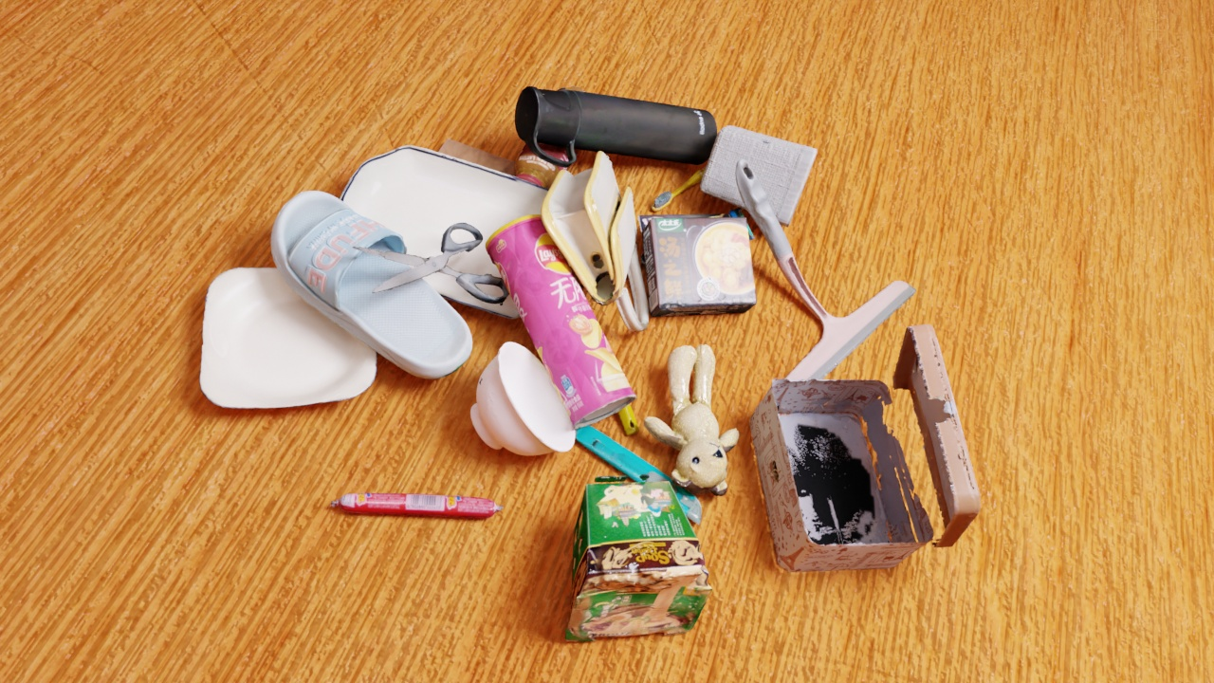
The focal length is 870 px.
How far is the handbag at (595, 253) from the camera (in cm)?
92.9
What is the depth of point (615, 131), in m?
0.982
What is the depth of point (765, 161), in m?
0.986
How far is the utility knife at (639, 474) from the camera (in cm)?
85.5
